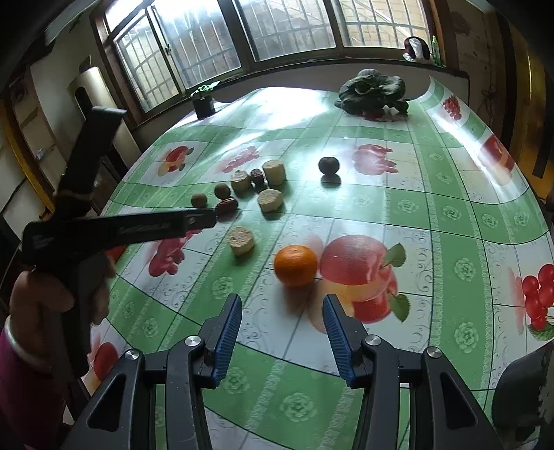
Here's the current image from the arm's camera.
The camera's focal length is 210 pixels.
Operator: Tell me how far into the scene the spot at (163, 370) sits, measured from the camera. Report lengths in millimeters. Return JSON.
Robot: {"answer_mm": 61}
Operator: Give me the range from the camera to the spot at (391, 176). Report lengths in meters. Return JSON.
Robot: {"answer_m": 0.224}
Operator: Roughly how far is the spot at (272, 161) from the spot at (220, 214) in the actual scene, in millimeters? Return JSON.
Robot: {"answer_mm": 93}
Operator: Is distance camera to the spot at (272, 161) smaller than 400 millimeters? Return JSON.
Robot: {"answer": true}
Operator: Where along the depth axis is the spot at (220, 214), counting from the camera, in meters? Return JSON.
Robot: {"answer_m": 0.250}
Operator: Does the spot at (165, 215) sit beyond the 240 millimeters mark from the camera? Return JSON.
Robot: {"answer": false}
